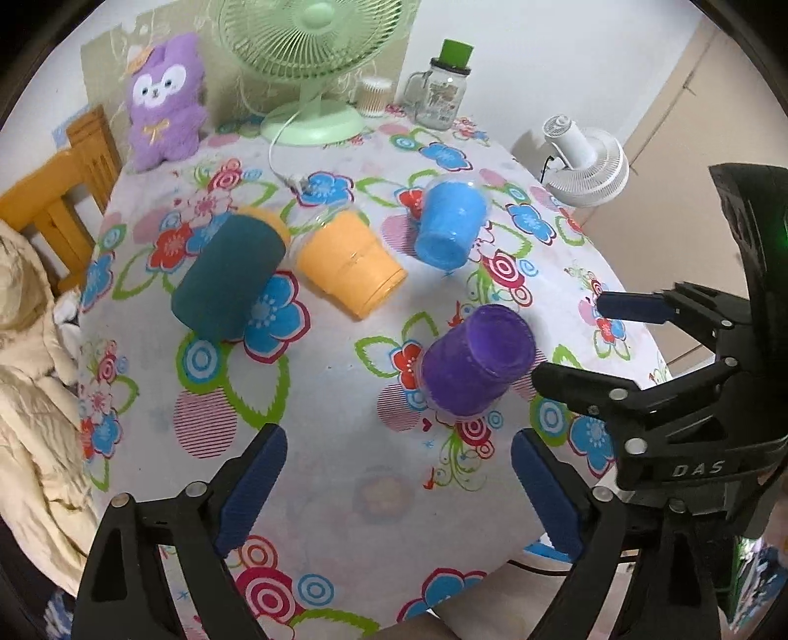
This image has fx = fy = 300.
Input: In the actual world, the cotton swab box seen at column 376, row 96 is how far from the blue cup seen at column 451, row 223, in inches?
Output: 14.6 inches
Input: Could you tell me the width of the orange cup seen at column 347, row 264, in inches?
Output: 2.9 inches
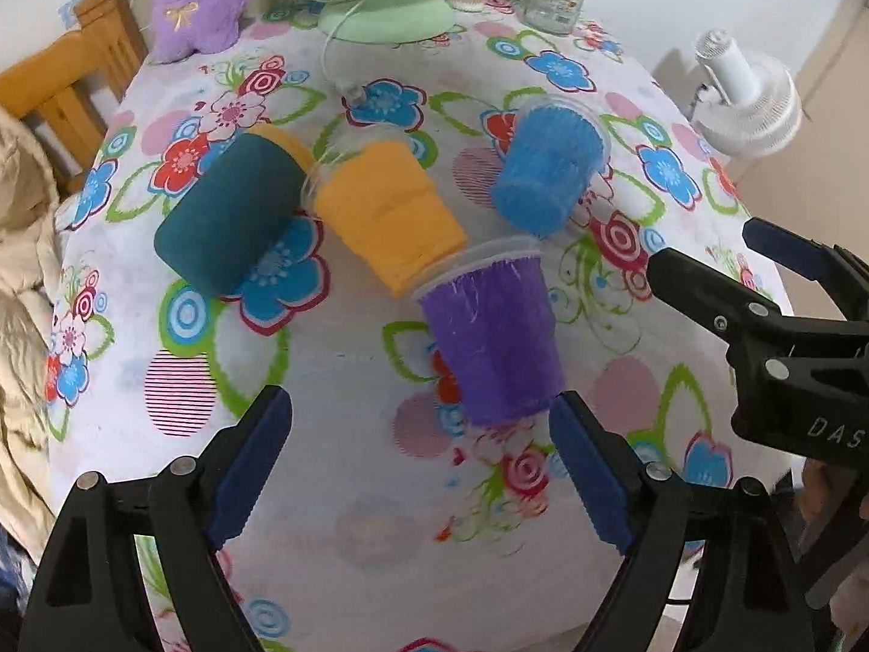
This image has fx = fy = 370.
Input: In the actual world, the dark teal cylinder seen at column 233, row 212 is how far from the blue cup seen at column 550, row 176, in inches?
Output: 7.5 inches
Input: Could you tell me the width of the purple cup seen at column 490, row 333, in inches?
Output: 2.2 inches
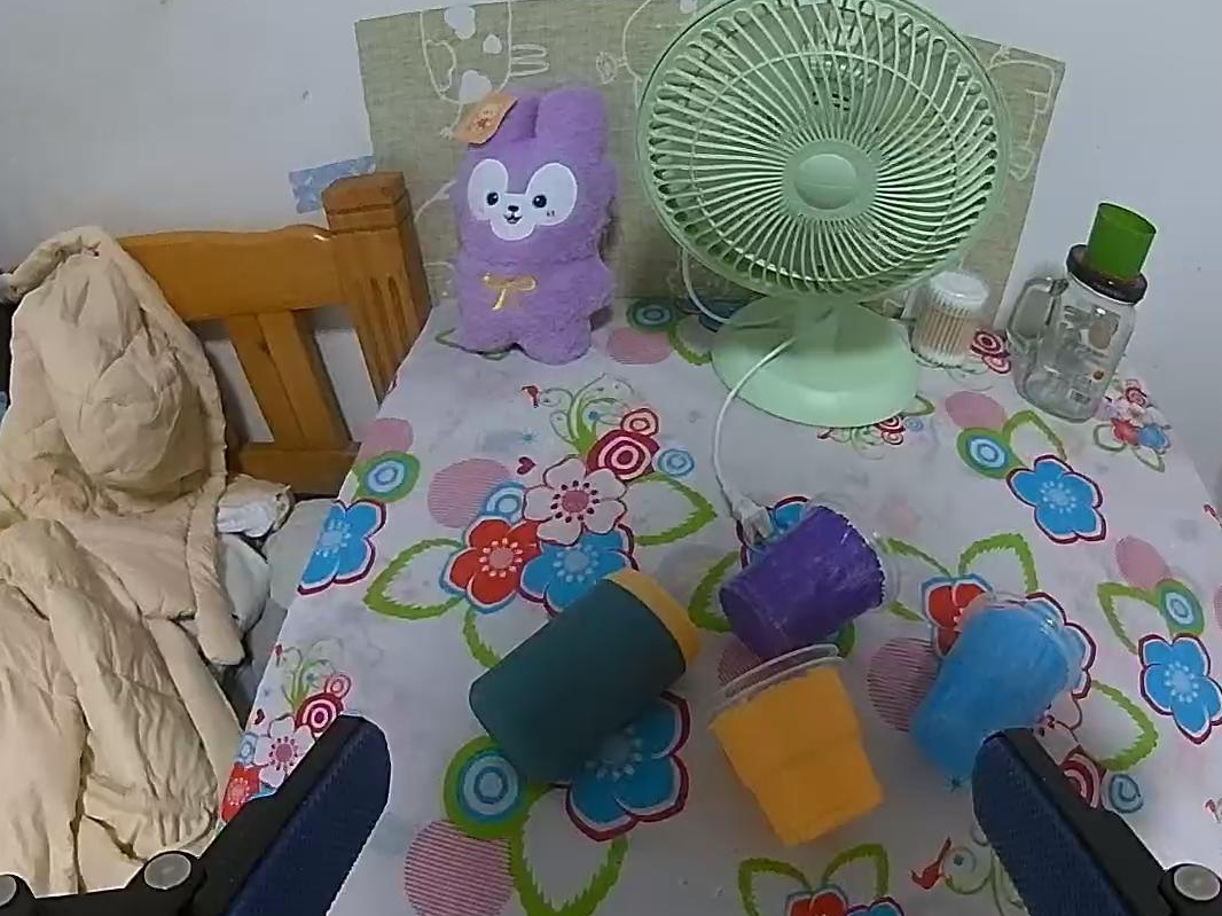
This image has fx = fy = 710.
Input: In the actual world, the purple plush toy seen at column 533, row 237 is how far from the purple cup seen at column 803, row 581, in inches?
Output: 13.2 inches
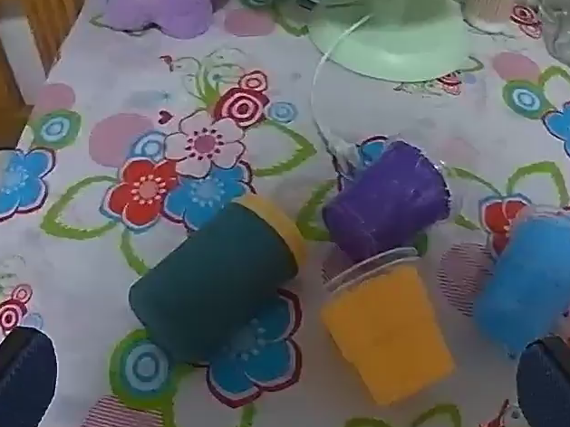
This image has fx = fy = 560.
Input: In the actual world, the purple cup seen at column 387, row 197 is how far from the orange cup seen at column 387, row 333, in inches?
Output: 3.8 inches
